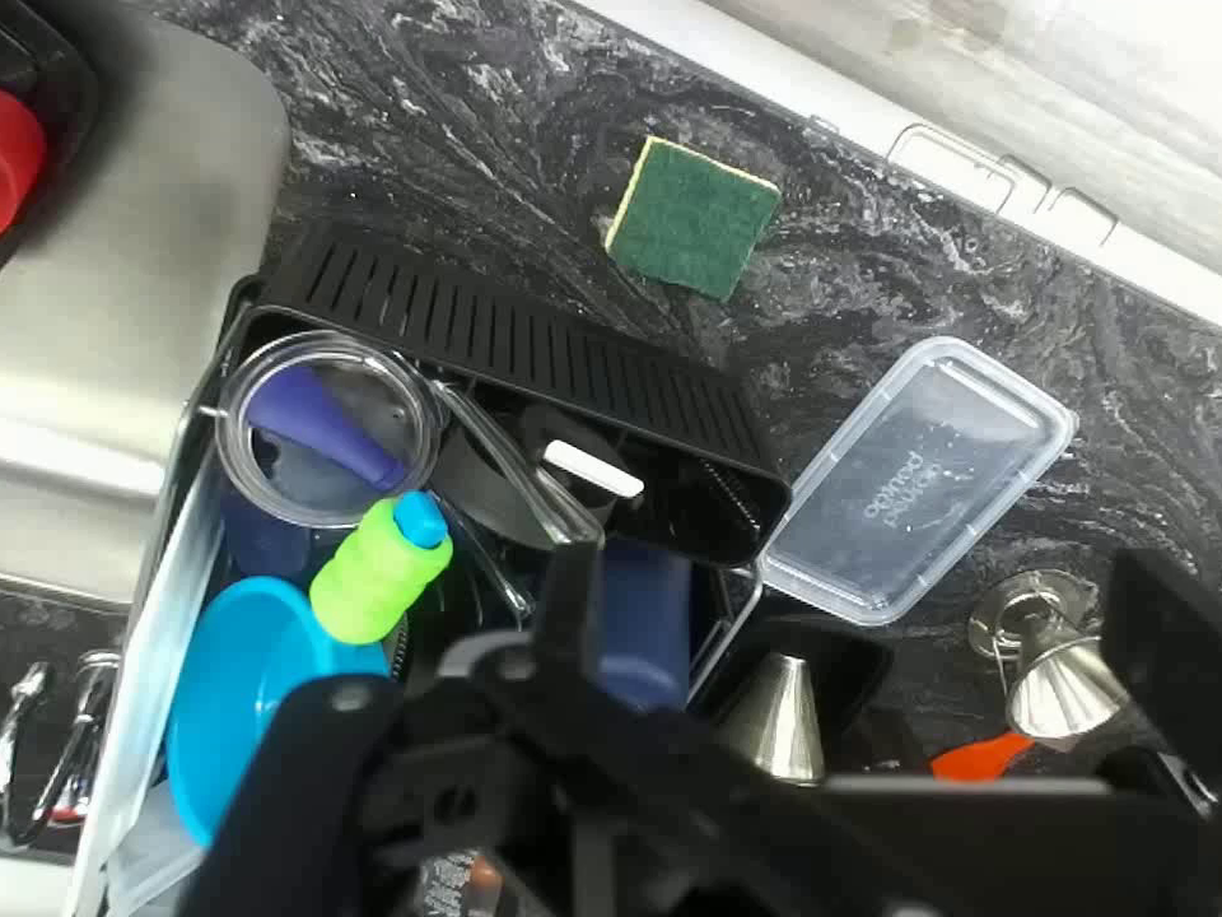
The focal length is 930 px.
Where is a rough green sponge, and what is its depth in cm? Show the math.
Position in the image: (696, 208)
Endpoints: (625, 194), (753, 247)
Span in the image = sqrt((753 - 625)^2 + (247 - 194)^2) = 139 px
Physical span: about 7.9 cm
Depth = focal length * physical span / span in the image = 930 * 7.9 / 139 = 52.9 cm
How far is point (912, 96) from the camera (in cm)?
53.2
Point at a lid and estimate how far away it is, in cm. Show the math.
Position in the image: (951, 437)
Endpoints: (803, 600), (1010, 372)
Span in the image = sqrt((1010 - 803)^2 + (600 - 372)^2) = 308 px
Physical span: about 22.1 cm
Depth = focal length * physical span / span in the image = 930 * 22.1 / 308 = 66.7 cm
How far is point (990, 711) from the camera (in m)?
0.821
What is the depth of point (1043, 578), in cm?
74.0
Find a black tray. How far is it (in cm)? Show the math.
Position in the image: (532, 354)
Endpoints: (262, 293), (788, 498)
Span in the image = sqrt((788 - 262)^2 + (498 - 293)^2) = 565 px
Physical span: about 25.1 cm
Depth = focal length * physical span / span in the image = 930 * 25.1 / 565 = 41.3 cm
